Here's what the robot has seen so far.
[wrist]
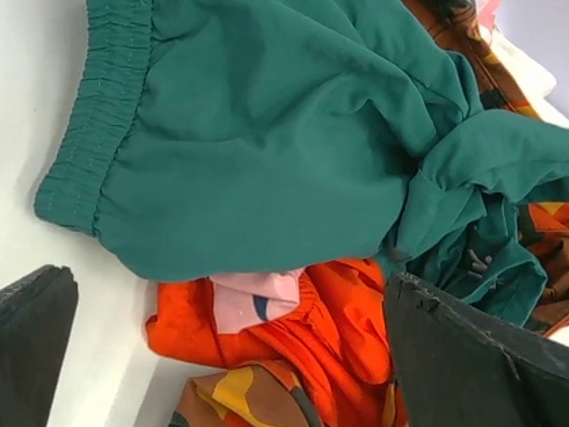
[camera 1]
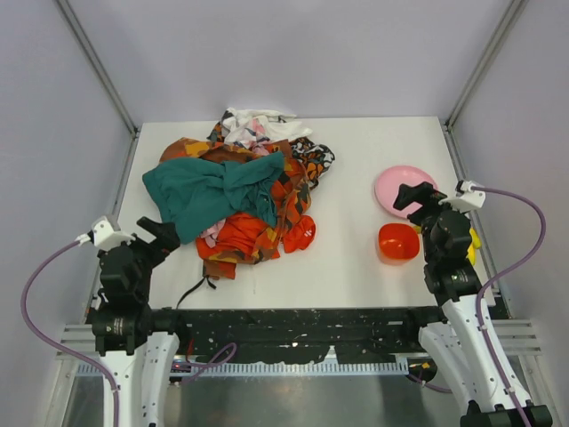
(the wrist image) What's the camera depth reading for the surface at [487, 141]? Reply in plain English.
The surface at [487, 141] sits about 34.5 centimeters away.
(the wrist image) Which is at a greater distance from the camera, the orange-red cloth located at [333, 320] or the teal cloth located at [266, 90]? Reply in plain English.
The orange-red cloth sits farther back.
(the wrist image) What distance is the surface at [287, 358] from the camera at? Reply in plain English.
The surface at [287, 358] sits about 38.3 centimeters away.
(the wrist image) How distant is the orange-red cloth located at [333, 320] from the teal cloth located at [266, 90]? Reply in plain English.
Around 18.6 centimeters.
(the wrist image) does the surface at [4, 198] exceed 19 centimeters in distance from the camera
yes
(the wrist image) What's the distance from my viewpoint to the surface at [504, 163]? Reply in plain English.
Approximately 35.3 centimeters.
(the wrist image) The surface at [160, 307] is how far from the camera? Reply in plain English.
The surface at [160, 307] sits about 35.4 centimeters away.
